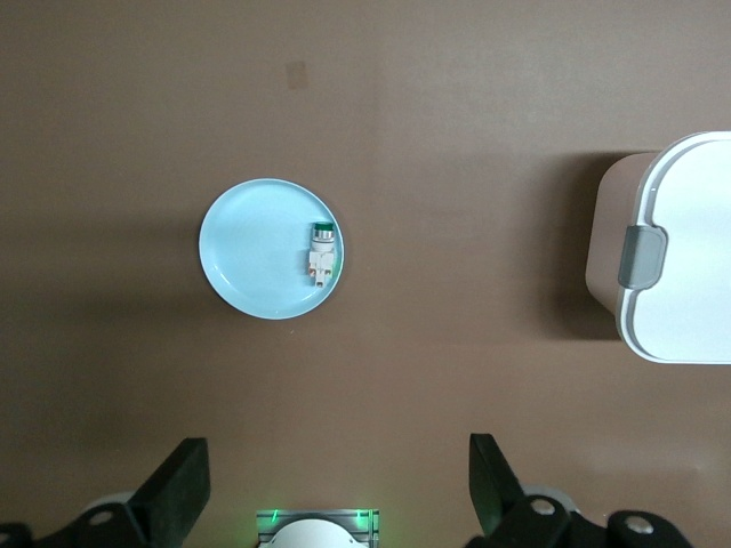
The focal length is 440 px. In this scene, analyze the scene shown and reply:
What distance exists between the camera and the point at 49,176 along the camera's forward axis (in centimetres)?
55.0

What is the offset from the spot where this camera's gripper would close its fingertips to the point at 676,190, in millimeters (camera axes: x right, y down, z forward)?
(304, -147, 255)

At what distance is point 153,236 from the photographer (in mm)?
574

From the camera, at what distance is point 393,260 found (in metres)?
0.59

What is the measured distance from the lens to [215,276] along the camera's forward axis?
1.907ft

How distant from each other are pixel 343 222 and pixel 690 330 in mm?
407

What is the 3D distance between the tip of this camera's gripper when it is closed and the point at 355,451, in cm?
54.8

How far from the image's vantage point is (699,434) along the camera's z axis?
675 millimetres

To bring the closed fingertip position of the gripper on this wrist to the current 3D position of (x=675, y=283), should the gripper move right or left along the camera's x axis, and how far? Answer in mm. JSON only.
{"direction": "right", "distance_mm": 321}

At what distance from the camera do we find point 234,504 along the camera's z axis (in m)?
0.70

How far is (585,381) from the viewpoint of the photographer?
2.121 feet

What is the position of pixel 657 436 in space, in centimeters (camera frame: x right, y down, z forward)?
(44.4, 24.4, 67.5)

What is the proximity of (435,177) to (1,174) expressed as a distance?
54.3 cm

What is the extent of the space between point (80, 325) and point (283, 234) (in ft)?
1.03

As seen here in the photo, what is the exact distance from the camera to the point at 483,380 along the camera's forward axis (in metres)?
0.64

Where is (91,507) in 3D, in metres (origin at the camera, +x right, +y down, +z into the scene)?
(-0.067, 0.055, 0.105)

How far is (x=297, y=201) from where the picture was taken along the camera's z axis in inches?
22.07

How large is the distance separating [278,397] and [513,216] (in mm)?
416

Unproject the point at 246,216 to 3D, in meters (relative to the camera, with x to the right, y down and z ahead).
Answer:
(-0.158, -0.080, 0.565)

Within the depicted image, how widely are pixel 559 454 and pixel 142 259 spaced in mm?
673

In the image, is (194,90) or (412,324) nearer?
(194,90)

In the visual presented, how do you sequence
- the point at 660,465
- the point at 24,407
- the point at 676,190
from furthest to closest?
the point at 660,465, the point at 24,407, the point at 676,190

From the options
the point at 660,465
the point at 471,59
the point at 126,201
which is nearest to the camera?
the point at 471,59

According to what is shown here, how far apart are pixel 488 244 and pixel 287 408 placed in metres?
0.37

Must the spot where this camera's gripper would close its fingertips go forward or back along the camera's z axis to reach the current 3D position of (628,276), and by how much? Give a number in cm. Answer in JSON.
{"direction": "forward", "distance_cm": 28.2}

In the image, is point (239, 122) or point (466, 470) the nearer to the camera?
point (239, 122)
